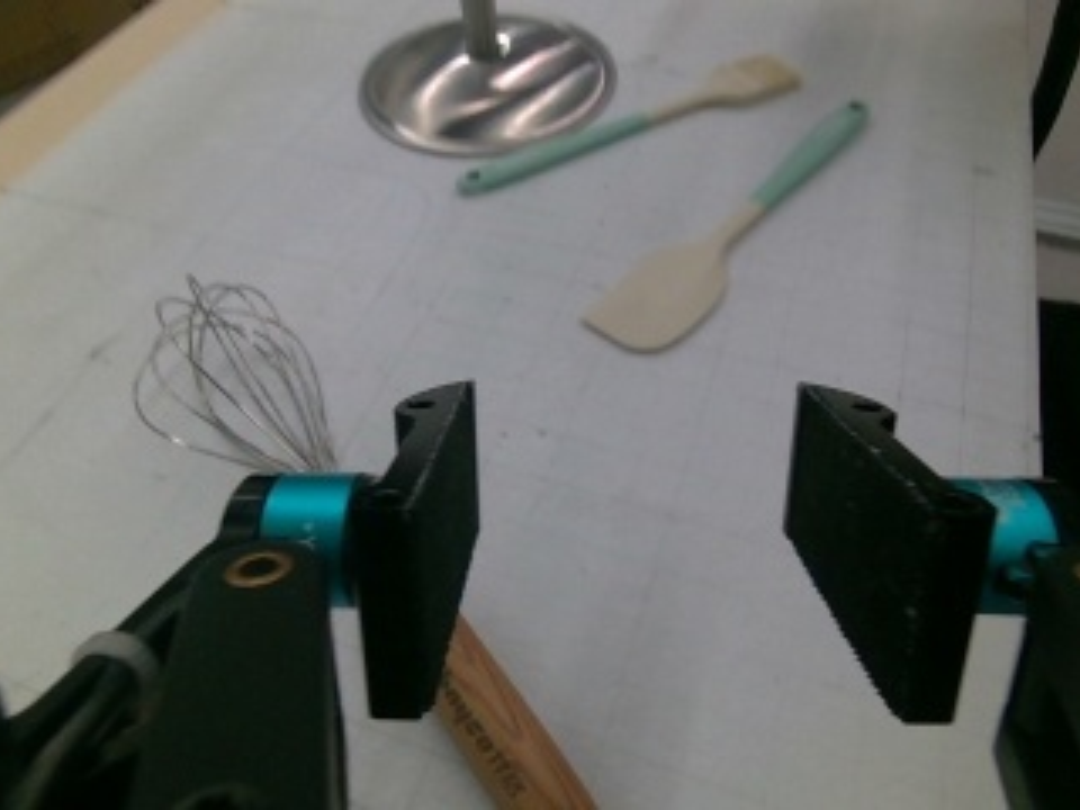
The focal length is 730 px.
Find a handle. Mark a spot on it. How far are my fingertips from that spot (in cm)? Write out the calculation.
Where the fingertips would meet: pixel (626, 451), depth ≈ 11.4 cm
Handle: pixel (514, 737), depth ≈ 20.2 cm
Ahead = object depth - fingertip depth = 20.2 - 11.4 = 8.8 cm
Right of the fingertips ≈ -2.3 cm
Down from the fingertips ≈ 8.5 cm
Distance = √(ahead² + right² + down²) = √(8.8² + (-2.3)² + 8.5²) = 12.4 cm
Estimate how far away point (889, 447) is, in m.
0.087
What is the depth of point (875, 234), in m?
0.340
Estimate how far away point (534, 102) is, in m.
0.403
